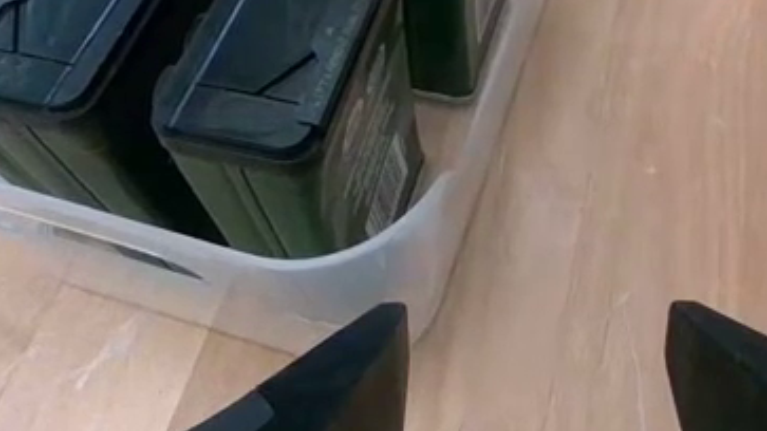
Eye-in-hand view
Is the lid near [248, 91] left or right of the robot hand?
left

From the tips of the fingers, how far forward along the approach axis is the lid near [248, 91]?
approximately 2.0 centimeters

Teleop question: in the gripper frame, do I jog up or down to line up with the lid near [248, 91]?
up

